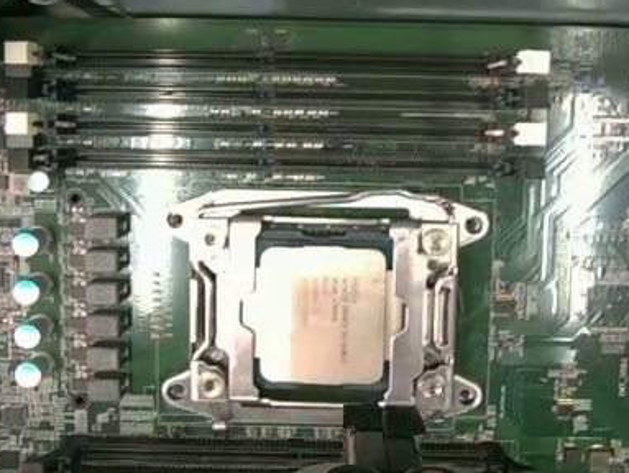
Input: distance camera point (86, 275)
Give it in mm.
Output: Roughly 216 mm from the viewpoint.
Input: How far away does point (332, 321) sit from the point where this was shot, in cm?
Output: It's 20.7 cm away.
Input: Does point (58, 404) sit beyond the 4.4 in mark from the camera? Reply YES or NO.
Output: YES.
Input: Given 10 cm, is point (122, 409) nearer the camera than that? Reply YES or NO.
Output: NO.
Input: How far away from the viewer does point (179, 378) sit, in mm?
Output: Looks like 219 mm.
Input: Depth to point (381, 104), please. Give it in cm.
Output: Approximately 20.2 cm.
